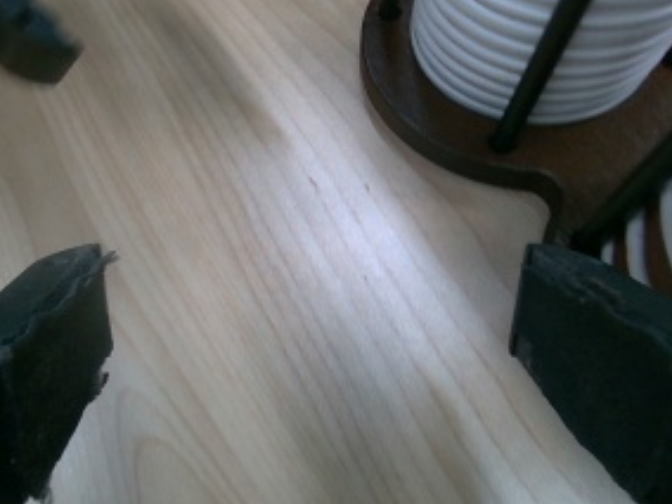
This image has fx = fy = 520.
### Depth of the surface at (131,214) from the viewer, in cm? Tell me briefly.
The surface at (131,214) appears at a camera distance of 16.4cm.

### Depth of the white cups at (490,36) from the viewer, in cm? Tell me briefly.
The white cups at (490,36) appears at a camera distance of 14.1cm.

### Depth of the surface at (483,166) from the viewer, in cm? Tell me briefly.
The surface at (483,166) appears at a camera distance of 16.1cm.

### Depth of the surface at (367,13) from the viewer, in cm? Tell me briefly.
The surface at (367,13) appears at a camera distance of 18.5cm.

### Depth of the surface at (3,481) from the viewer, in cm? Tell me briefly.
The surface at (3,481) appears at a camera distance of 6.1cm.

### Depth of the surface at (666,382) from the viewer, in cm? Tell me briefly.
The surface at (666,382) appears at a camera distance of 6.6cm.

